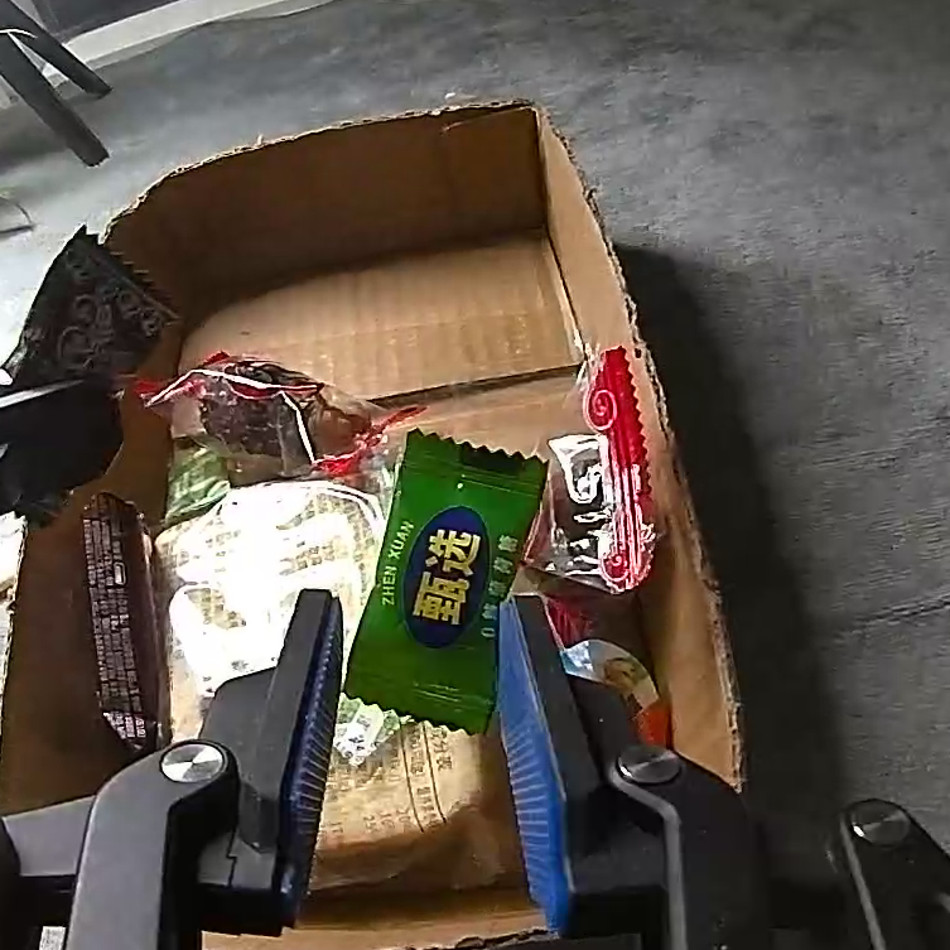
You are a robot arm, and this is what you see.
<question>So the gripper opens to 10mm. Is the green candy packet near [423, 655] narrow enough for it? True or false?</question>
<answer>false</answer>
<question>Imagine the robot picked up the cardboard box near [430, 256] and placed it at the green candy packet. Would it have moved the object closer to the camera or farther from the camera?</question>
<answer>closer</answer>
<question>What vertical direction in the picture is the green candy packet from the cardboard box near [430, 256], up or down?</question>
<answer>down</answer>
